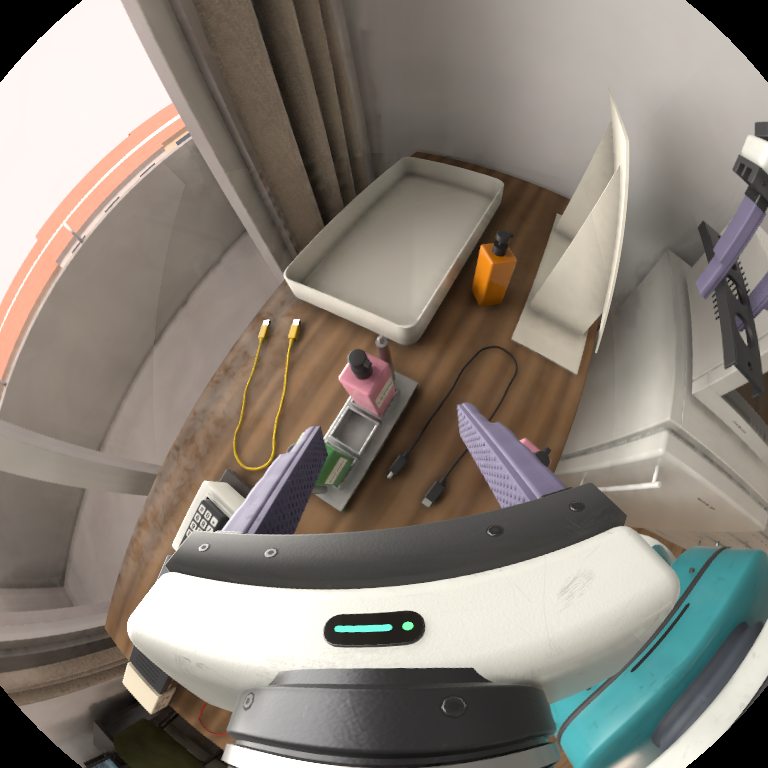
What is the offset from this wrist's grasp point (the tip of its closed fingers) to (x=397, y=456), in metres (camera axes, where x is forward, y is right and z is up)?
(0.209, 0.015, -0.071)

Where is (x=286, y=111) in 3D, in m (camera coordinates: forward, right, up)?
(0.392, -0.199, 0.555)

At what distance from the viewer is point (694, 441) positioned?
1.055 feet

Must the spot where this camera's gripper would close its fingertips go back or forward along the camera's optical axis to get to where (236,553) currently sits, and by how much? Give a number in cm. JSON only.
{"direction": "back", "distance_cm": 14.0}

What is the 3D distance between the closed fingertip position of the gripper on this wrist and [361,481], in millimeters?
228

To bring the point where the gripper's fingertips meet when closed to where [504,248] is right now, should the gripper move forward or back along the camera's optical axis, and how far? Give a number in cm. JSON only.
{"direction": "forward", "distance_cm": 16.0}

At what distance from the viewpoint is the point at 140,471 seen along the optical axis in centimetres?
61.1

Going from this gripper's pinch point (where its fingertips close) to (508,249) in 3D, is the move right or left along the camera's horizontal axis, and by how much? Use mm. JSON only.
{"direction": "right", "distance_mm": 182}

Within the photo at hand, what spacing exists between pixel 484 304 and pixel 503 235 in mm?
143

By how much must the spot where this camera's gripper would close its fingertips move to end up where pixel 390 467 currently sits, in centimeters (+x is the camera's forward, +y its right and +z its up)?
(19.4, 0.4, -8.3)

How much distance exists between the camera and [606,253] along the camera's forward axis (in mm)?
280

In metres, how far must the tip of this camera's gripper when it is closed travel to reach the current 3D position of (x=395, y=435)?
0.224

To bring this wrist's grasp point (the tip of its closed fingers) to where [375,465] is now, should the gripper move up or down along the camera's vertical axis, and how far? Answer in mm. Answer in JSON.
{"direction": "down", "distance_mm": 84}

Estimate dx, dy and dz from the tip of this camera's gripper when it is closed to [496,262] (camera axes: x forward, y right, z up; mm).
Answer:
(171, 156, 208)

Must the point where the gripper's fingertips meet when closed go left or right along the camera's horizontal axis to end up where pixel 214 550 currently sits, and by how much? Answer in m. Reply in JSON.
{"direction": "left", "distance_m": 0.054}

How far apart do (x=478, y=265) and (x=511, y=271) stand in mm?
55

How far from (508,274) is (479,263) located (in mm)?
49

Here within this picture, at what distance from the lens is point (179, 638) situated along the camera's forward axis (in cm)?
3.4

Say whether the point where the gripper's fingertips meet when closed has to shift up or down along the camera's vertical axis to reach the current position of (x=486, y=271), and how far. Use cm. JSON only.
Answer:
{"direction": "up", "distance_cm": 20.3}

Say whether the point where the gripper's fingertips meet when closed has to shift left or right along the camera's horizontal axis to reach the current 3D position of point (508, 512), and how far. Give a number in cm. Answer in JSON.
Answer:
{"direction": "right", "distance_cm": 2.8}
